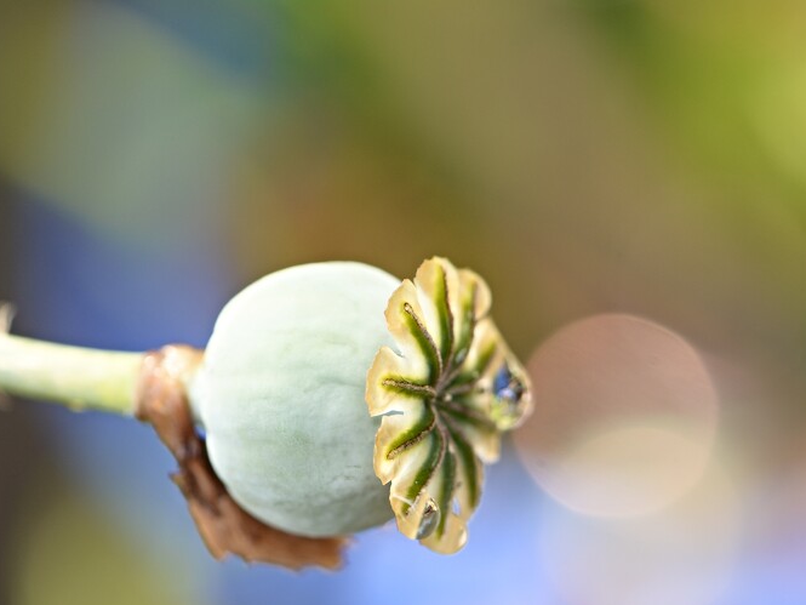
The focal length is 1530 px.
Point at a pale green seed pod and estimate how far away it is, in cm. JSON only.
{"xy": [359, 399], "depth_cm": 13.9}
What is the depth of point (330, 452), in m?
0.139
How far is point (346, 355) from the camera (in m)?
0.139
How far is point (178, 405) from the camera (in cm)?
14.4
